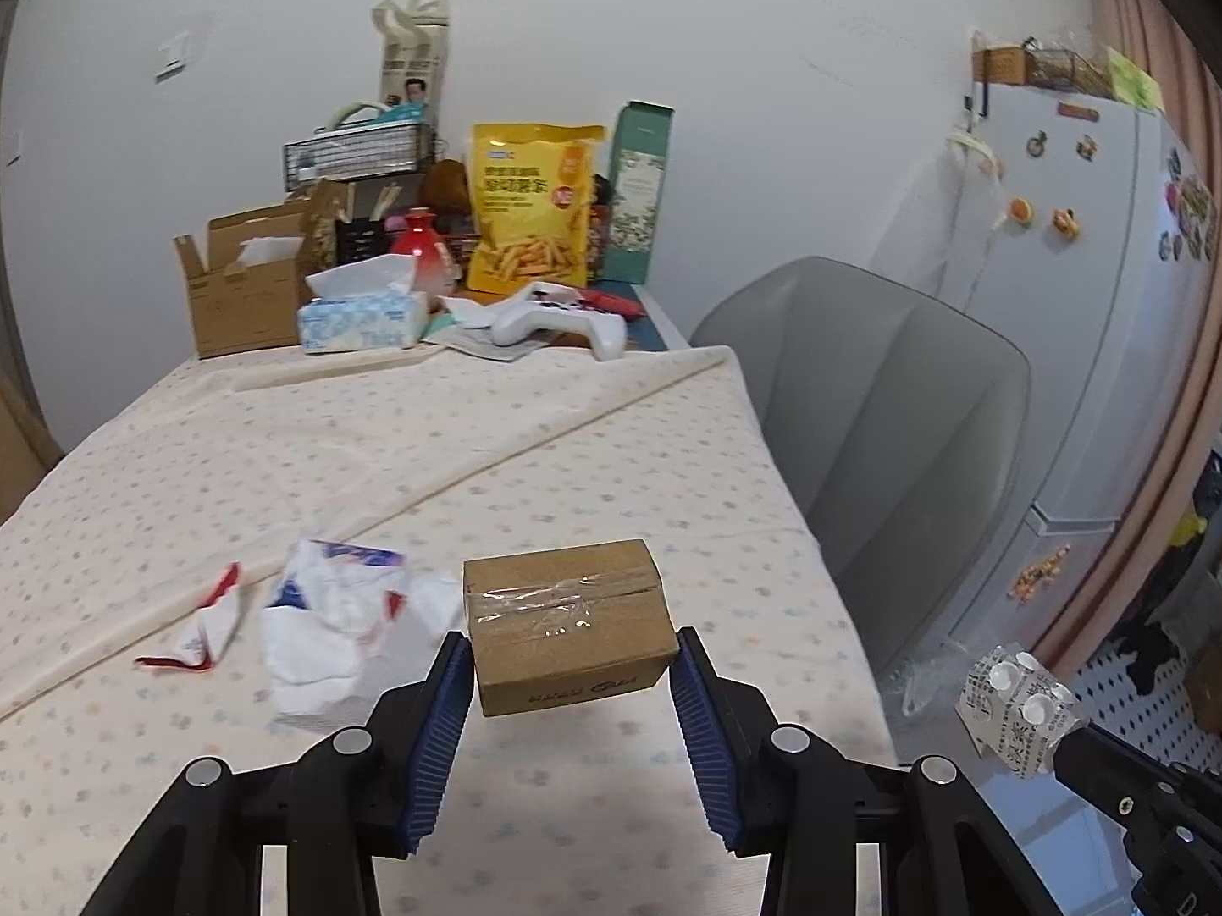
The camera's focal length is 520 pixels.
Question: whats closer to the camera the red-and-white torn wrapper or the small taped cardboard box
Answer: the small taped cardboard box

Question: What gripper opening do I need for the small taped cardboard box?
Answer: 1.8 inches

